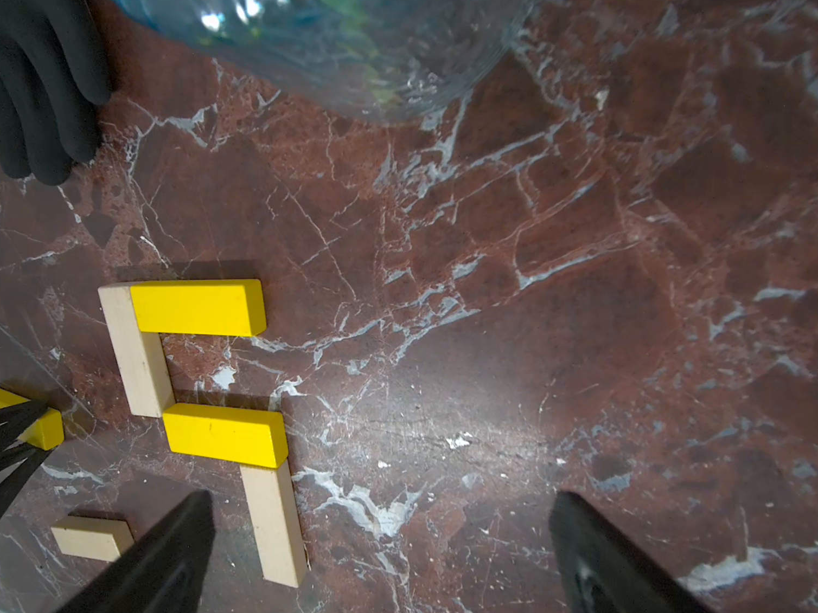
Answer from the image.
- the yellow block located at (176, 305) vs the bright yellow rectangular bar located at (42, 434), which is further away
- the bright yellow rectangular bar
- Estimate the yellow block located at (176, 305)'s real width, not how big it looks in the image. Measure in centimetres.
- 3.2 centimetres
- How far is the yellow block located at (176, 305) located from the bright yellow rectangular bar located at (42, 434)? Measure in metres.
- 0.215 metres
